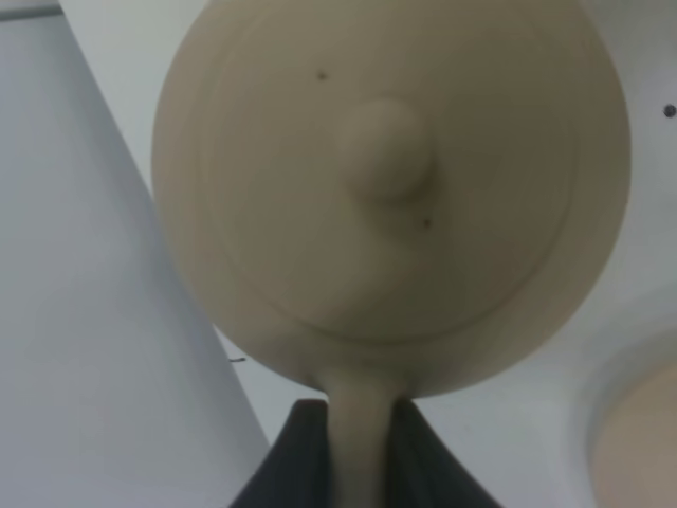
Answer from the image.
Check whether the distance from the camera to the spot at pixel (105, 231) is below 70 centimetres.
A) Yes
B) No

A

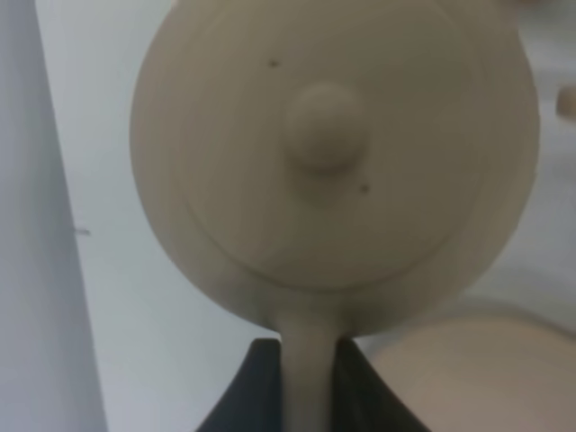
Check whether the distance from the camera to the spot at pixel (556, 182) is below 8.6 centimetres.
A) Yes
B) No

B

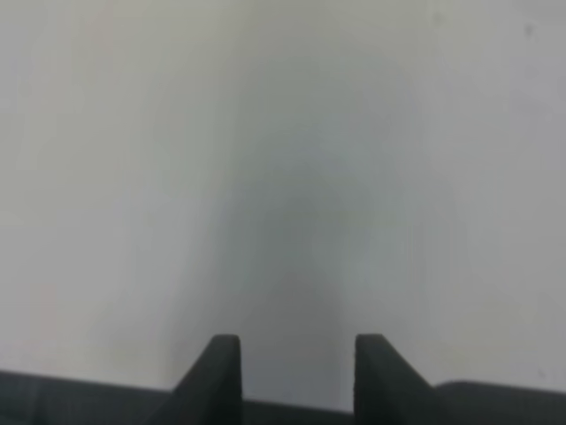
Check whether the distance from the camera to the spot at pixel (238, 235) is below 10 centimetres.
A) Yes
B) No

B

